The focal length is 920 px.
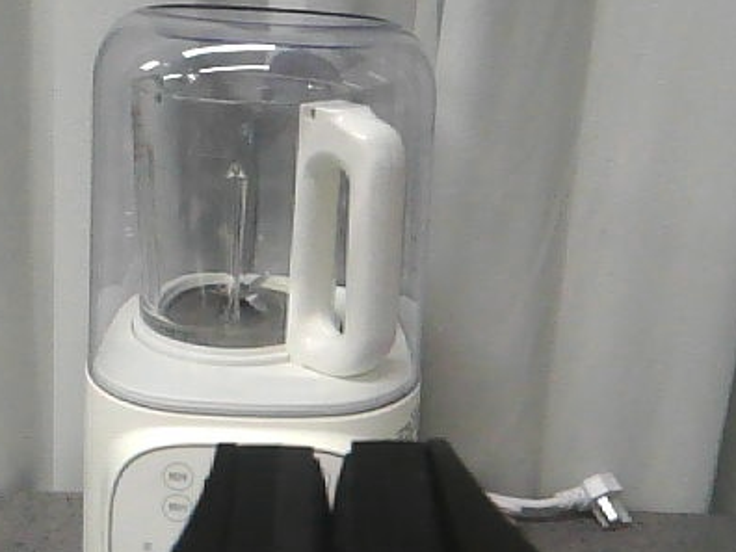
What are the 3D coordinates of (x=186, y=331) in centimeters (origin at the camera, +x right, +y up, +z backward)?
(-10.5, -3.2, -53.3)

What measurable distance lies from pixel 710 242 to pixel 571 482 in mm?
207

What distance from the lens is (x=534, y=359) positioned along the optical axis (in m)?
0.696

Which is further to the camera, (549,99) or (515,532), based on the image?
(549,99)

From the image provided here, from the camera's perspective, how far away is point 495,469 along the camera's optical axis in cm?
71.3

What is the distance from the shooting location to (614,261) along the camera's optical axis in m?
0.680

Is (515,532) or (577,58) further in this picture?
(577,58)

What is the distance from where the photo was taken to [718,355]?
2.257ft

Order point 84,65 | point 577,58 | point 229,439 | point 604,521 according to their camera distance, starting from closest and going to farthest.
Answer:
point 229,439, point 84,65, point 577,58, point 604,521

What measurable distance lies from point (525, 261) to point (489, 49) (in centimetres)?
15.5

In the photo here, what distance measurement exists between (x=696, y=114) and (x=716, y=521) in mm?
306

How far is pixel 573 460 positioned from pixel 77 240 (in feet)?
1.318

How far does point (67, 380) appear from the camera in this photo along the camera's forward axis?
2.190 feet

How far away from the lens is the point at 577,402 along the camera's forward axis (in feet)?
2.321

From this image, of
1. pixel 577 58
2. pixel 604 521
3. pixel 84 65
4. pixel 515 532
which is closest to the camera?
pixel 515 532

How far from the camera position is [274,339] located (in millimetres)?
535

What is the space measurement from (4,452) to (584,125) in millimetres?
488

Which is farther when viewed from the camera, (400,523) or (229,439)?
(229,439)

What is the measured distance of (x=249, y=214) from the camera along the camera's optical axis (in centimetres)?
51.9

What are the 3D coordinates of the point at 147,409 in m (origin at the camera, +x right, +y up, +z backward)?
(-0.115, -0.070, -0.484)

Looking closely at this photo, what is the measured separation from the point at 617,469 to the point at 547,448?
55 millimetres

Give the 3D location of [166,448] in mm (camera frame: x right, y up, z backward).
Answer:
(-104, -90, -478)

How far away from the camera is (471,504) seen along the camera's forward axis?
3.80 inches
